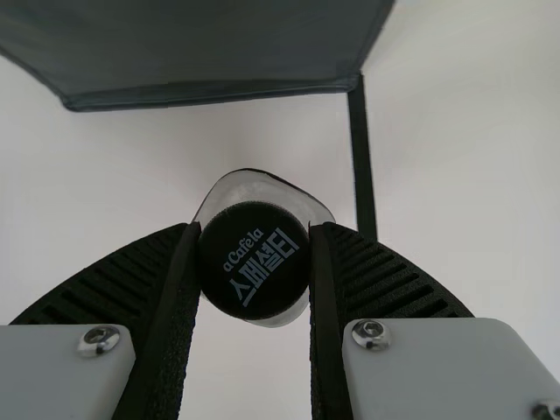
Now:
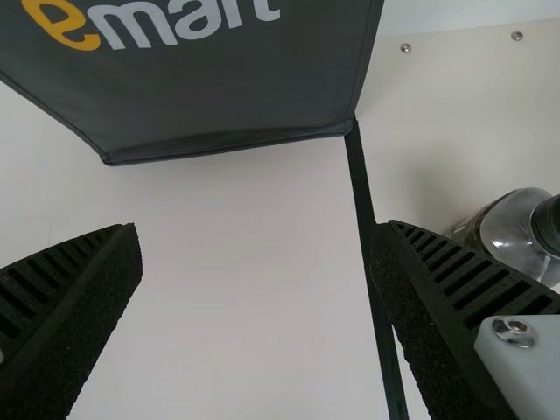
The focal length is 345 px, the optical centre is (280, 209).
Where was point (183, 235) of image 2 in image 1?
[161, 197]
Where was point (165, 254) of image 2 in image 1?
[141, 217]
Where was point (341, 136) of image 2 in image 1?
[344, 93]
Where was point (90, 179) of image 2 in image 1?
[51, 126]
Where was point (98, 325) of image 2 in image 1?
on the gripper
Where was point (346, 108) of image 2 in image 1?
[354, 62]
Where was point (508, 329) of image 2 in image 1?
on the gripper
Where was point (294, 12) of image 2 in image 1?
out of view
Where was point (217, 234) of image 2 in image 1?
[199, 197]
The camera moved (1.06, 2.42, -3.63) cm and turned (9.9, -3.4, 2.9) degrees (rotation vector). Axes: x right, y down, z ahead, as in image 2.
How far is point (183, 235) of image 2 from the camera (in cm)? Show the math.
In image 1: (161, 197)
Lens distortion: small
Without the rotation = (161, 197) rotated by (-9.9, 3.4, -2.9) degrees = (183, 262)
Shift in y = 262 - 235 = 27 px
Pixels from centre = 262 - 209 = 53 px
Depth = (focal length * move down - pixels from centre * move ahead) / shift = (345 * 2.42 - 53 * (-3.63)) / 27 = (834.9 - (-192.39)) / 27 = 1027.29 / 27 = 38.0 cm
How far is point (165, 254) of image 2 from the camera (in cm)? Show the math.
In image 1: (141, 217)
Lens distortion: small
Without the rotation = (141, 217) rotated by (-9.9, 3.4, -2.9) degrees = (164, 283)
Shift in y = 283 - 254 = 29 px
Pixels from centre = 283 - 209 = 74 px
Depth = (focal length * move down - pixels from centre * move ahead) / shift = (345 * 2.42 - 74 * (-3.63)) / 29 = (834.9 - (-268.62)) / 29 = 1103.52 / 29 = 38.1 cm
